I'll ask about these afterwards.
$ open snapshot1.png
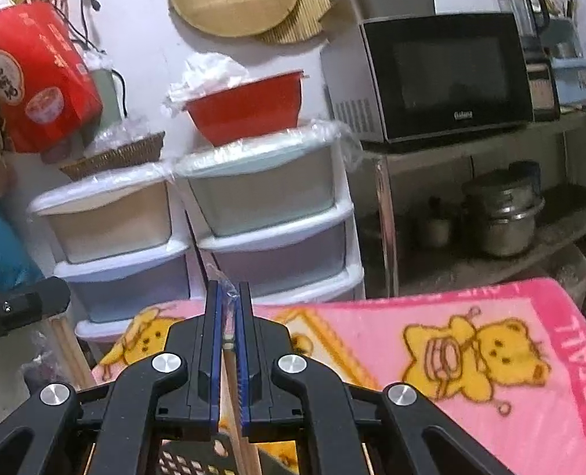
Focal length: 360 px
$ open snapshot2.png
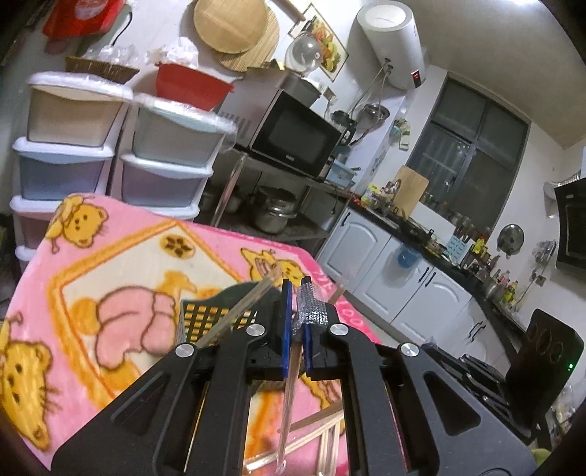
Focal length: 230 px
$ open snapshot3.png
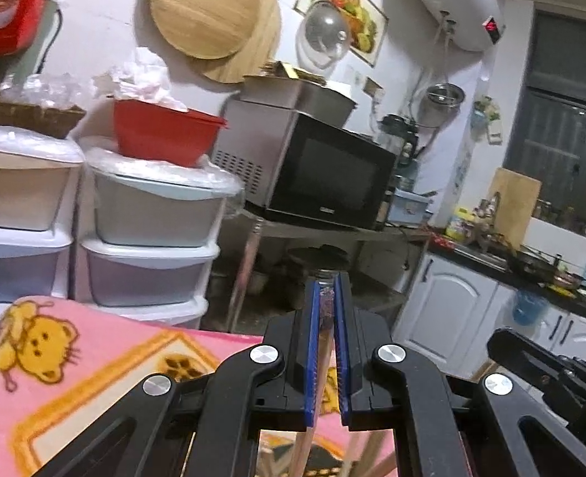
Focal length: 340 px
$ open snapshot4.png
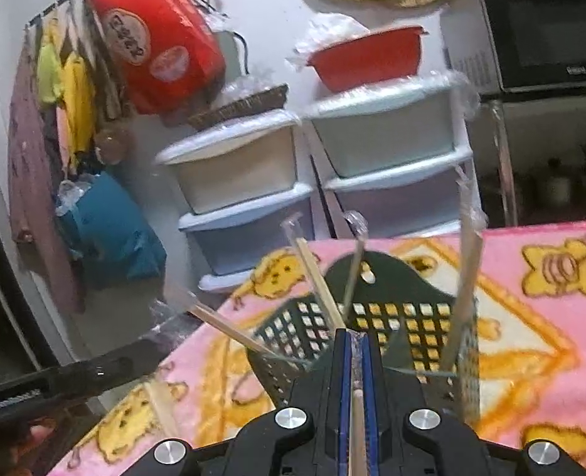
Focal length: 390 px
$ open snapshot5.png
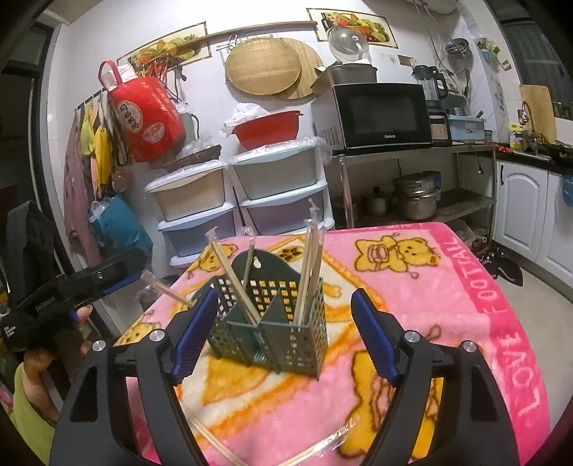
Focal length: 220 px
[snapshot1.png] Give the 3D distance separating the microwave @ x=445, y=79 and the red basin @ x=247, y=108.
Approximately 43.3 cm

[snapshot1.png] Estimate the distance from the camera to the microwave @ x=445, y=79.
Approximately 65.9 cm

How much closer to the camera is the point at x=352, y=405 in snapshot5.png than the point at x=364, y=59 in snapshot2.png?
118.7 cm

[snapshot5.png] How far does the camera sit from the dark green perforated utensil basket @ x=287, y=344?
Approximately 23.9 cm

